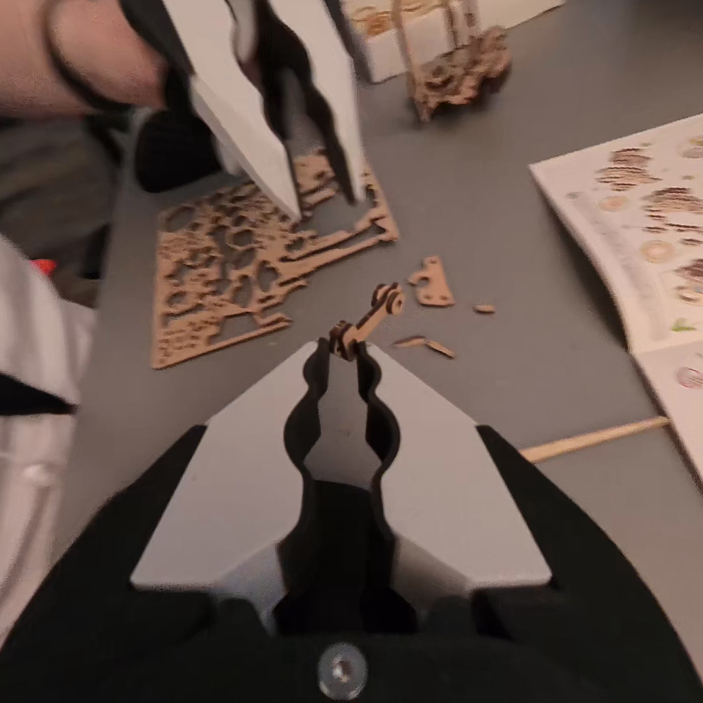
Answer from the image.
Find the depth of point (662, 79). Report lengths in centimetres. 29.7 centimetres from the camera.
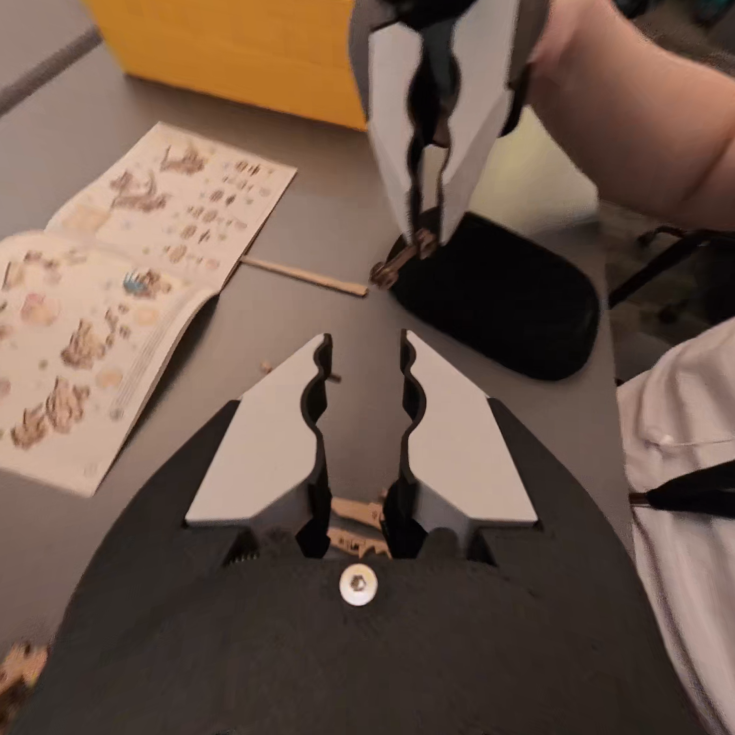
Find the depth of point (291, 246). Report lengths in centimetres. 27.2 centimetres from the camera.
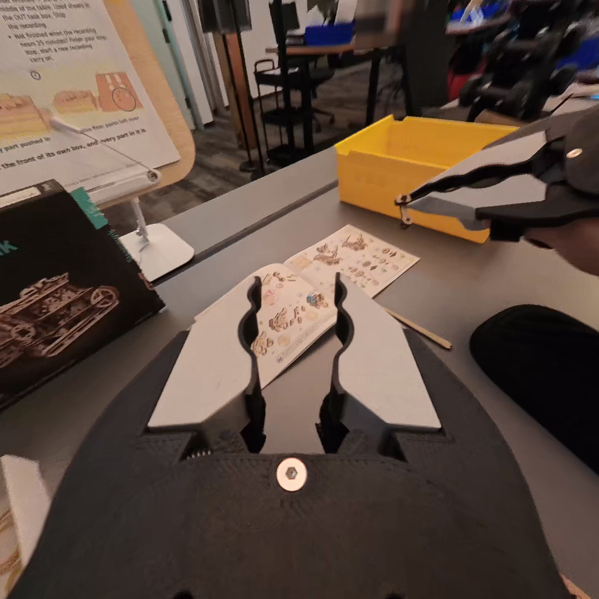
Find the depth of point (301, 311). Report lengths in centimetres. 30.8 centimetres from the camera.
